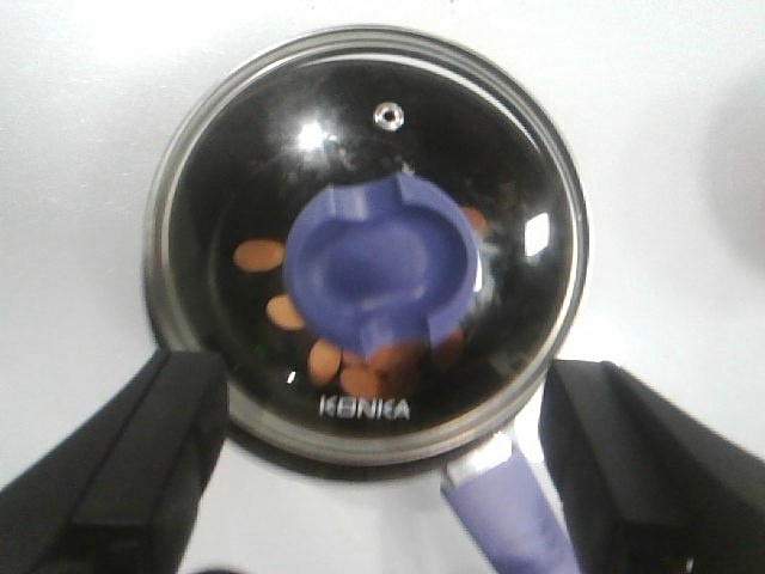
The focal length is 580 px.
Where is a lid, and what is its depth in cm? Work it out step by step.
Pixel: (386, 361)
Endpoints: (341, 464), (392, 29)
Apparent span = sqrt((392 - 341)^2 + (464 - 29)^2) = 438 px
Actual span: about 17.1 cm
Depth = focal length * actual span / apparent span = 580 * 17.1 / 438 = 22.6 cm
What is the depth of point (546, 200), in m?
0.228
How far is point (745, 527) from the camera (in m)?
0.069
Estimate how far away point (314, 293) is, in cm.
17.6
